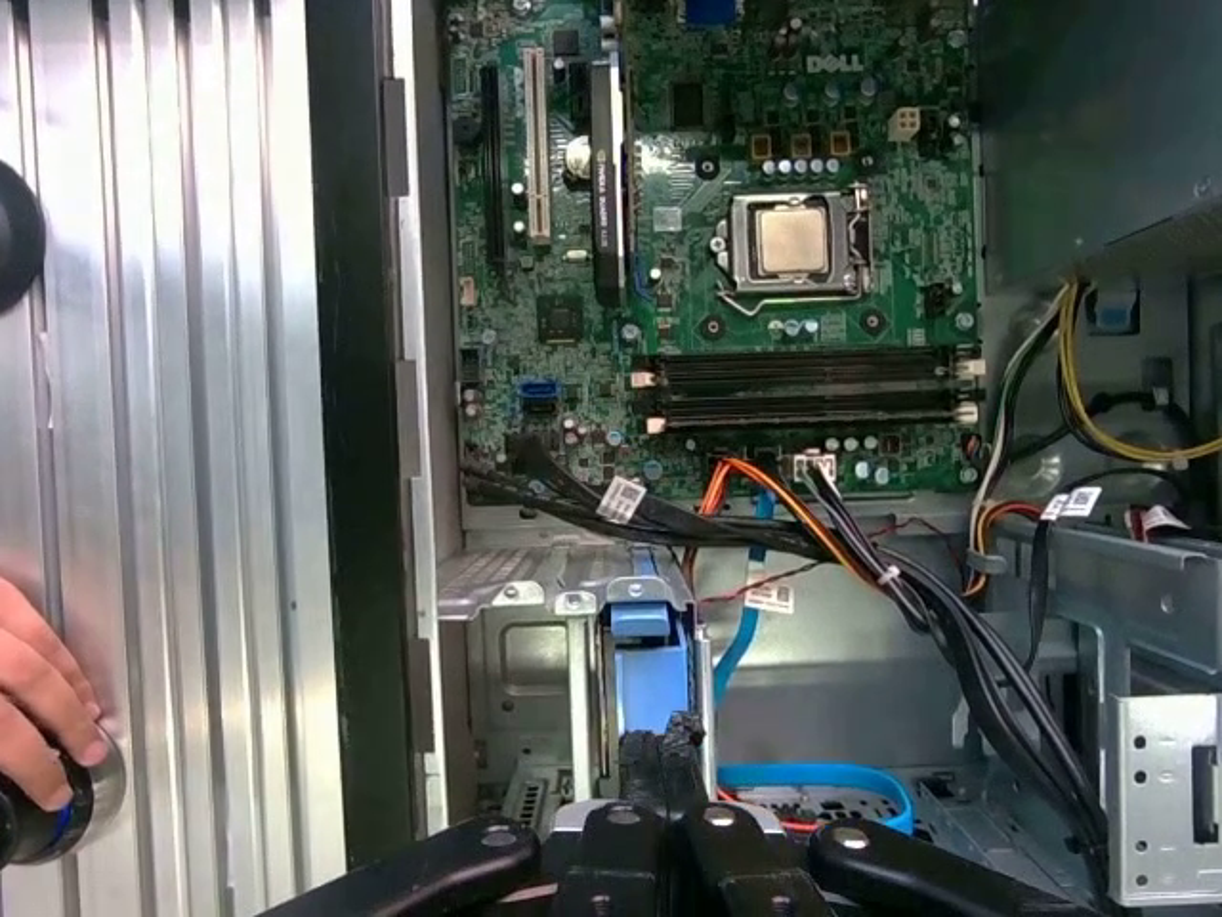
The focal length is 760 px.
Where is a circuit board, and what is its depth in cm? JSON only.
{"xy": [745, 285], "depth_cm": 34.8}
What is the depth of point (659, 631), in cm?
21.3
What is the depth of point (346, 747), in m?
0.201
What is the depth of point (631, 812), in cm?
12.0
